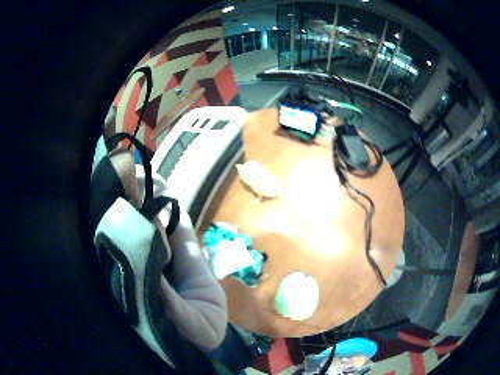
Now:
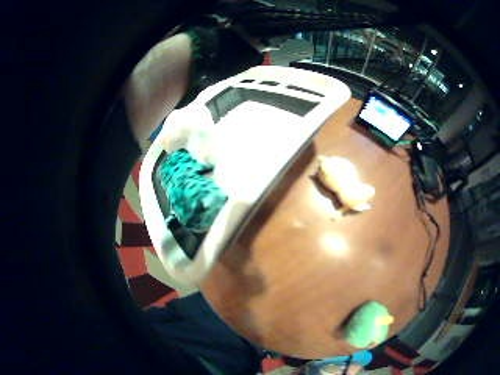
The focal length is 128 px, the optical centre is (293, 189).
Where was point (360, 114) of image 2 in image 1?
[279, 121]
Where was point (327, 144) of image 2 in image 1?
[253, 153]
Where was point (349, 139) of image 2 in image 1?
[272, 144]
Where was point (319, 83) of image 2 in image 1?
[230, 113]
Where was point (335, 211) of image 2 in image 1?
[255, 200]
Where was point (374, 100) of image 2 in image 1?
[282, 108]
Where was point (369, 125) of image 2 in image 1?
[288, 128]
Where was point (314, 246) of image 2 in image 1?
[243, 226]
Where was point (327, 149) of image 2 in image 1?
[252, 156]
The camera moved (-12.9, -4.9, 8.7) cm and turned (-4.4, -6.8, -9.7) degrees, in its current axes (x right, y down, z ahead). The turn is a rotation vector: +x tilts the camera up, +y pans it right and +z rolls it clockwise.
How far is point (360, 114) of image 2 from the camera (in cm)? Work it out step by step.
In image 1: (279, 121)
Lens distortion: too large to triangulate
Depth ≈ 25.1 cm
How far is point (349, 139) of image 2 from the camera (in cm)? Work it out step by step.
In image 1: (272, 144)
Lens distortion: too large to triangulate
Depth ≈ 27.0 cm
